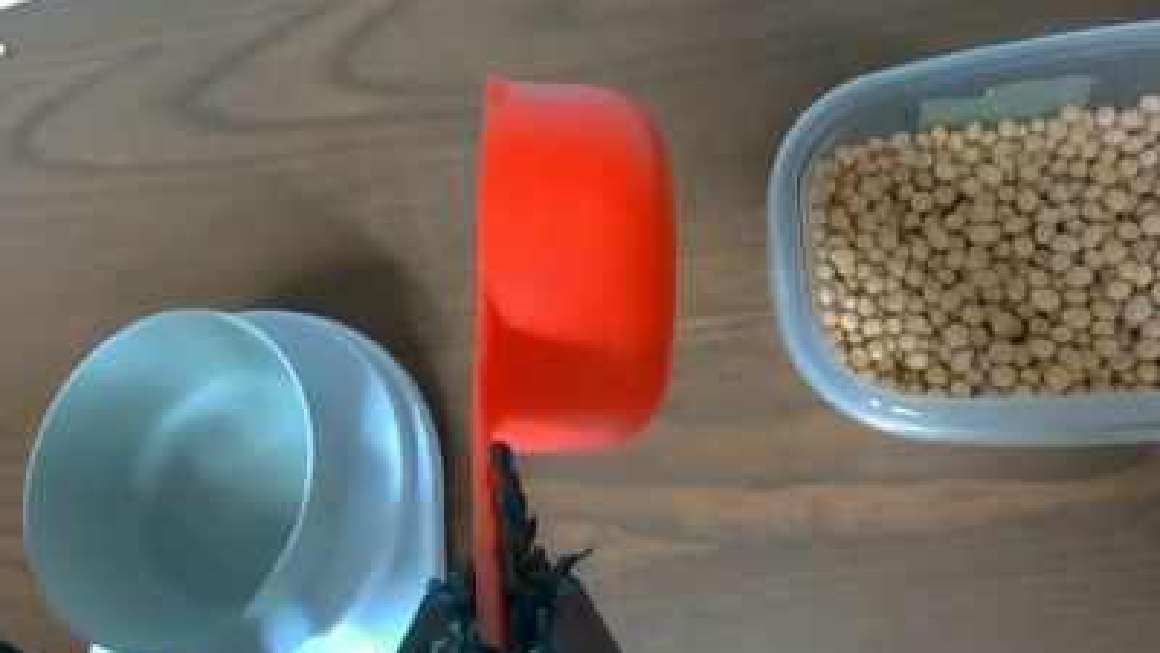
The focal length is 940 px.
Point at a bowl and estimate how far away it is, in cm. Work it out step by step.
Position in the image: (1097, 68)
Edge pixels: (1072, 33), (1118, 443)
Size in pixels = sqrt((1118 - 1072)^2 + (443 - 33)^2) = 413 px
Physical size ≈ 12.1 cm
Distance = focal length * physical size / size in pixels = 940 * 12.1 / 413 = 27.5 cm
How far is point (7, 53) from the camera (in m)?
0.558
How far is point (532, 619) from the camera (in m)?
0.081
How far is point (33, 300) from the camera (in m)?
0.487
